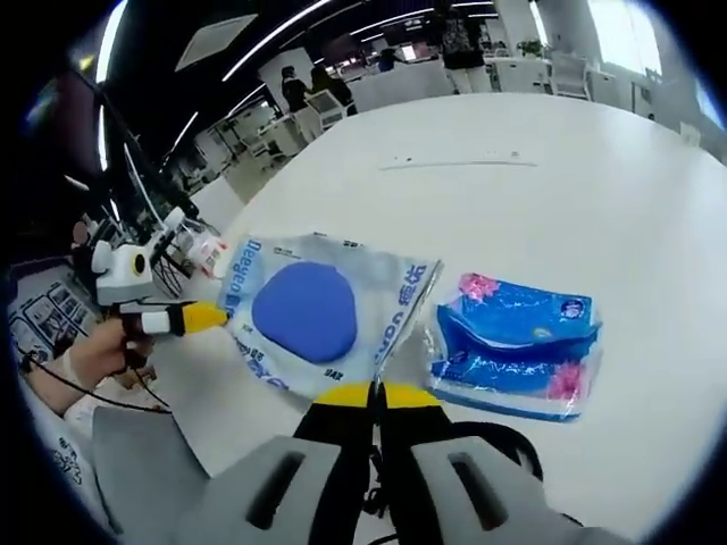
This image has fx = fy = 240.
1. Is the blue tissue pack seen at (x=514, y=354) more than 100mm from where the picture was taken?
yes
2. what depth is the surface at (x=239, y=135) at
In camera coordinates, the surface at (x=239, y=135) has a depth of 3937mm.
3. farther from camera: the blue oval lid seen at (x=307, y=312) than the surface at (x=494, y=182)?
no
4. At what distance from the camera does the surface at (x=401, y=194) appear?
Looking through the camera, the surface at (x=401, y=194) is about 345mm away.
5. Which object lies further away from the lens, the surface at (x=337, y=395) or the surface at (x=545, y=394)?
Depth comparison of the surface at (x=337, y=395) and the surface at (x=545, y=394): the farther is the surface at (x=545, y=394).
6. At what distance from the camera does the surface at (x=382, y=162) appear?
Measured from the camera, the surface at (x=382, y=162) is 444mm away.
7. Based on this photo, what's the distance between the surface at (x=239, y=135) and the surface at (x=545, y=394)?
Measured in 3D, the distance from the surface at (x=239, y=135) to the surface at (x=545, y=394) is 5820mm.
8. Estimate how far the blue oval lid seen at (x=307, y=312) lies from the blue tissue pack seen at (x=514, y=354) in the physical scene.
The distance separating the blue tissue pack seen at (x=514, y=354) and the blue oval lid seen at (x=307, y=312) is roughly 156mm.
